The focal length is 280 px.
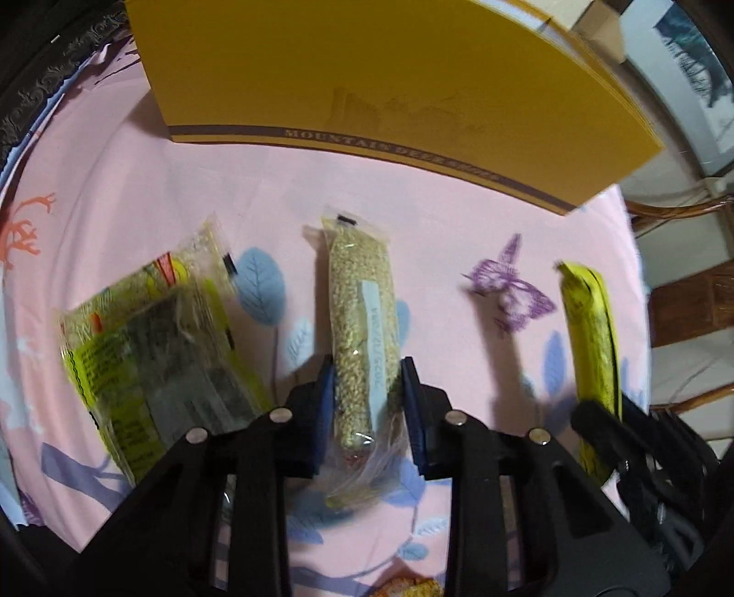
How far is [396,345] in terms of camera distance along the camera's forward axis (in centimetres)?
11.7

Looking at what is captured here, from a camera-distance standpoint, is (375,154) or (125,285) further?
(375,154)

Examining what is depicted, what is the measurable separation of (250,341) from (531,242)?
19.8 centimetres

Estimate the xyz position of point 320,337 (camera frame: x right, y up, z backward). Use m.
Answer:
(-0.023, -0.023, -0.137)

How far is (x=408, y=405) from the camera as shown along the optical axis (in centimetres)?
9.6

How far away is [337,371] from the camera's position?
10.9 centimetres

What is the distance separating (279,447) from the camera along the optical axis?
2.60 inches

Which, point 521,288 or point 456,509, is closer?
point 456,509

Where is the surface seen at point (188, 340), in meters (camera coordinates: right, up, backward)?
(-0.071, -0.019, -0.095)

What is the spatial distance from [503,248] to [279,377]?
0.525ft

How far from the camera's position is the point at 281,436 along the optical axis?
7.0 cm

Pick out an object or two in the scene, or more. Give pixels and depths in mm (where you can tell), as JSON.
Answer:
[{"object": "blurred green packet", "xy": [156, 363], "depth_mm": 88}, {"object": "clear-wrapped grain bar", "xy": [363, 331]}]

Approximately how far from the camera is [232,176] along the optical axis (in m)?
0.149

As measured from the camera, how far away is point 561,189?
0.552ft

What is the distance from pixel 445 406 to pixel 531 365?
0.109 metres

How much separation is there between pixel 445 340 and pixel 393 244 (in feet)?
0.201

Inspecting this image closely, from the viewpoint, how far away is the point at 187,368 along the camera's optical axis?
9.0 centimetres

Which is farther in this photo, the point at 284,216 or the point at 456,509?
the point at 284,216
